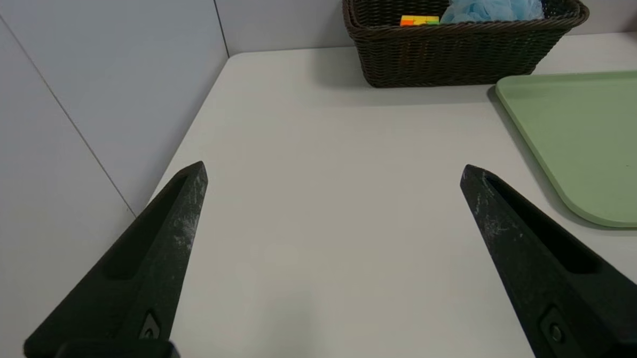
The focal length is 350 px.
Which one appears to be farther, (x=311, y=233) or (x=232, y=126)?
(x=232, y=126)

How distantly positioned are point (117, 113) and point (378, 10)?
43.6 centimetres

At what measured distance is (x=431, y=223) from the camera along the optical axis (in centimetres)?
32.4

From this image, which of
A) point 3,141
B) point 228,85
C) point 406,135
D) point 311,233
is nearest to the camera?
point 3,141

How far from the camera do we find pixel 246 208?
35.5 centimetres

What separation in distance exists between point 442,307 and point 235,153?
0.286 m

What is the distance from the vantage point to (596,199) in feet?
1.073

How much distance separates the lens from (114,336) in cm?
6.0

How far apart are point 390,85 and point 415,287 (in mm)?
323

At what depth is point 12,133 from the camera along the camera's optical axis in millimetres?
237

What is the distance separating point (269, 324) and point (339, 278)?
68 mm

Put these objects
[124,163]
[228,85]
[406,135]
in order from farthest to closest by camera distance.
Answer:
[228,85] > [406,135] > [124,163]

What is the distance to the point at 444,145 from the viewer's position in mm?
406

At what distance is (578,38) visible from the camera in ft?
1.936

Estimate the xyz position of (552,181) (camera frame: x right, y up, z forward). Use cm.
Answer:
(23.2, -0.3, 34.5)

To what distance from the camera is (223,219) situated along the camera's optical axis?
0.347m

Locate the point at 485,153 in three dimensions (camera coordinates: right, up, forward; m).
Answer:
(0.187, 0.028, 0.390)

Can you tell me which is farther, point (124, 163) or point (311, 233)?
point (124, 163)

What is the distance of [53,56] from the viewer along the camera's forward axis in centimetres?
27.2

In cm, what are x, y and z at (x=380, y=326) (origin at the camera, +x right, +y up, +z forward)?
(4.7, -11.0, 25.7)

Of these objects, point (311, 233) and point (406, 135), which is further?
point (406, 135)

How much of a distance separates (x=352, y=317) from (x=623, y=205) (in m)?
0.272

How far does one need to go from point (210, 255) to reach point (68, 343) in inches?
10.56
